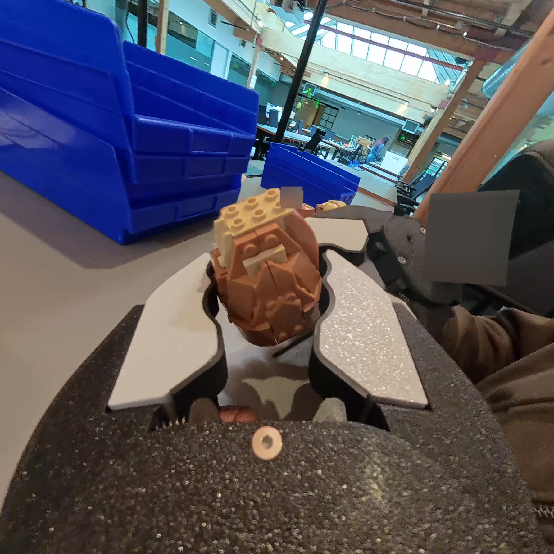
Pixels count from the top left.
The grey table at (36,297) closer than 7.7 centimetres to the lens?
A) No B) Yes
A

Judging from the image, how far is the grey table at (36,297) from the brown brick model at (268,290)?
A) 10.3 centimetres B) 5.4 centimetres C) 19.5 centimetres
C

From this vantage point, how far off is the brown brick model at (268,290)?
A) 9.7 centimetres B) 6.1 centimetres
A

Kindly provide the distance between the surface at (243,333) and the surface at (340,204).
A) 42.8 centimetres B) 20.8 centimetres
A

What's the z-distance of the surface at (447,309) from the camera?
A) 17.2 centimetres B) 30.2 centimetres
A

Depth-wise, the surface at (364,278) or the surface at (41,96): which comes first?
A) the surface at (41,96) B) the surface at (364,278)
B

